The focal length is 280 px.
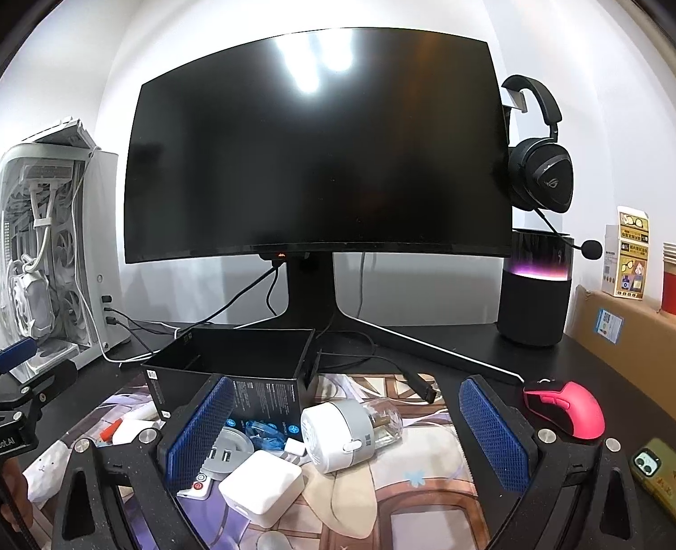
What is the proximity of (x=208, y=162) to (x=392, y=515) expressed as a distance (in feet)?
1.479

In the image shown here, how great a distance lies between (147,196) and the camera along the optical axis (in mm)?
359

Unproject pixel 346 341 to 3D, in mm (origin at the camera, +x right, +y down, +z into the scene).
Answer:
(14, 116, 475)

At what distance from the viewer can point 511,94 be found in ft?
0.951

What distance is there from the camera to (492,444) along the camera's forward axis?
0.069 m

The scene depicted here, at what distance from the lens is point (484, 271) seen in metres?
0.642

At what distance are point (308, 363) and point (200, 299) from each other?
0.610 metres

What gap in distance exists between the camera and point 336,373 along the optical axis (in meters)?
0.365

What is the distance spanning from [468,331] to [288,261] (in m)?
0.368

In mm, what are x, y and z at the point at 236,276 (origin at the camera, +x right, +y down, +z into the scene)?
(-278, 1, 722)

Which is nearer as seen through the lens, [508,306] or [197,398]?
[197,398]

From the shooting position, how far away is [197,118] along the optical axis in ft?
1.089

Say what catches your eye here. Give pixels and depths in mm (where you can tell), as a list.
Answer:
- pink mouse (568, 407): 183 mm
- speaker (536, 295): 361 mm
- cardboard box (639, 340)
- headset (541, 169): 244 mm
- open black box (231, 367): 343 mm
- white cube charger (263, 488): 144 mm

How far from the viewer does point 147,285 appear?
76.0cm

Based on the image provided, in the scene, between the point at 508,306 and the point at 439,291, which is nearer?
the point at 508,306

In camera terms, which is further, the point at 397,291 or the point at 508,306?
the point at 397,291

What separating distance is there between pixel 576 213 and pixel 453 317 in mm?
434

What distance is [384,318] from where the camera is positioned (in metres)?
0.681
